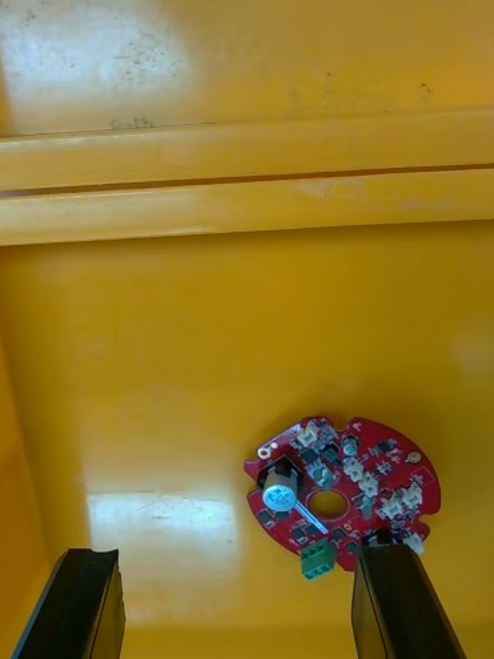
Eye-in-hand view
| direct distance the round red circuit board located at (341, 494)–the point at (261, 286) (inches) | 4 |
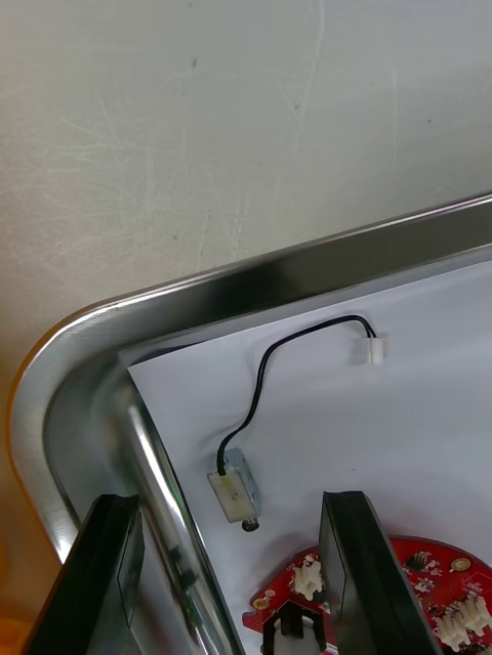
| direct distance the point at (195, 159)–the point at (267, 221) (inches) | 1 |
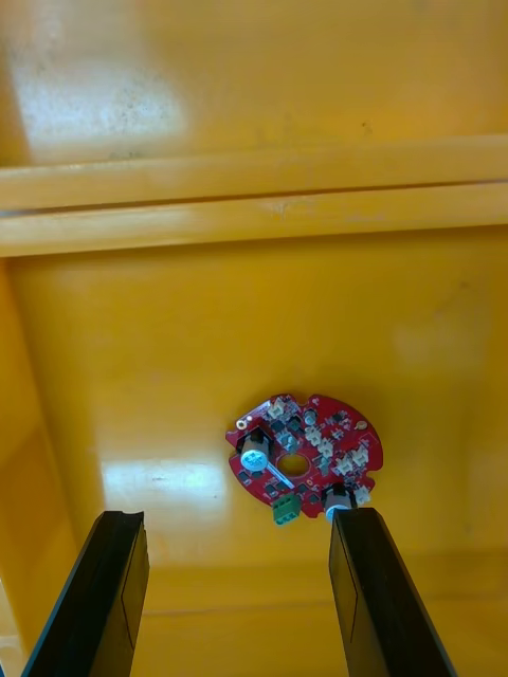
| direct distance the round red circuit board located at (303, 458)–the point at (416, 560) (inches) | 5 |
